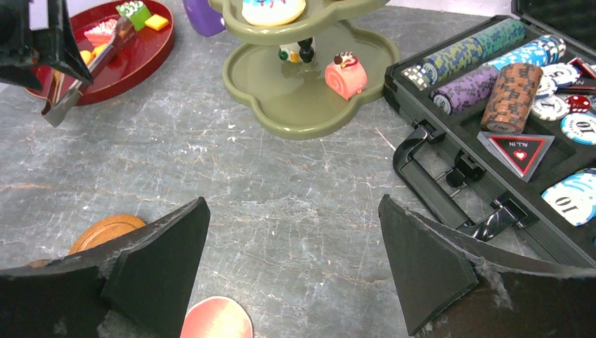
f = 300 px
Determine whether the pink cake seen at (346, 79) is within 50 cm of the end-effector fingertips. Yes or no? Yes.
